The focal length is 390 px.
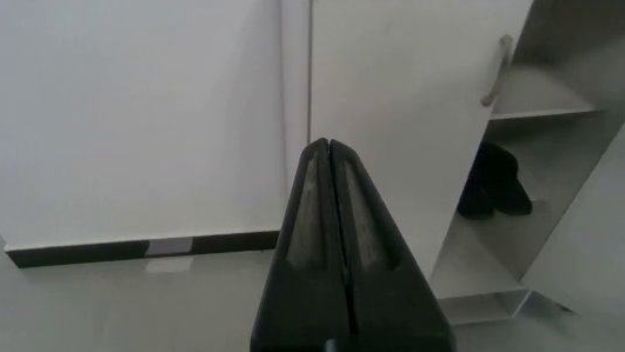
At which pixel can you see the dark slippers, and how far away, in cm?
(497, 181), 78.1 cm

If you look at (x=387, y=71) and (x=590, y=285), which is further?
(x=590, y=285)

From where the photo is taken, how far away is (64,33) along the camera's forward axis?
0.65 meters

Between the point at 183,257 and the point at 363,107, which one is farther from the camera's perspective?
the point at 183,257

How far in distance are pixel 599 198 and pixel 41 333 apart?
4.046ft

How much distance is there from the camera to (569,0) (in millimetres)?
725

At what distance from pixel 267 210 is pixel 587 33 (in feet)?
2.54

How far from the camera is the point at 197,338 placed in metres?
0.90

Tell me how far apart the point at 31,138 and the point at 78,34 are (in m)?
0.27

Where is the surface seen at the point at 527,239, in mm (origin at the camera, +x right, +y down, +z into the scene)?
(472, 139, 854)

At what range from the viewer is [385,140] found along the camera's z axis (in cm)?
55.9

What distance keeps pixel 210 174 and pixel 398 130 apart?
517 mm

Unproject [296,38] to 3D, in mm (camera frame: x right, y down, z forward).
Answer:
(-21, -171, 469)

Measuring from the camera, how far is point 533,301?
101.3cm

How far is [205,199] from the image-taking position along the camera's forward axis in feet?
3.13

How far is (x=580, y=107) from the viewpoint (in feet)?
2.10

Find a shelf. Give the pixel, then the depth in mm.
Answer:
(540, 92), 657 mm

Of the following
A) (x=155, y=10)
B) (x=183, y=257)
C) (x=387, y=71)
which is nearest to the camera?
(x=387, y=71)

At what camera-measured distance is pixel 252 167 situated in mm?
914
